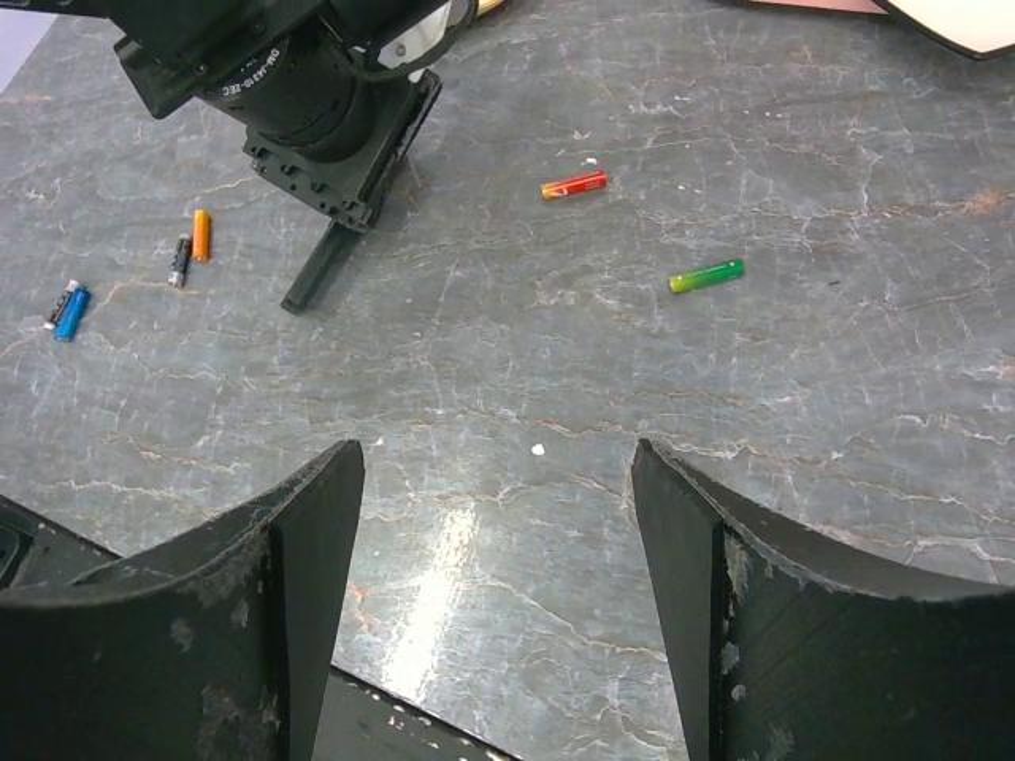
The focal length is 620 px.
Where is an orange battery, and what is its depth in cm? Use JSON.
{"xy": [202, 222], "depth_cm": 47.0}
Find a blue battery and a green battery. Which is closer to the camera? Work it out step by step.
Blue battery: pixel (65, 332), depth ≈ 46.2 cm
Green battery: pixel (727, 270), depth ≈ 36.1 cm
Compare the depths: 36.1 < 46.2
Answer: green battery
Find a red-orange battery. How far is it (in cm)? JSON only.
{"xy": [562, 189], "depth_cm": 40.8}
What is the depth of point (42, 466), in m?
0.432
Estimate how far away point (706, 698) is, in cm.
9.9
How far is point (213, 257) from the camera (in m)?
0.465
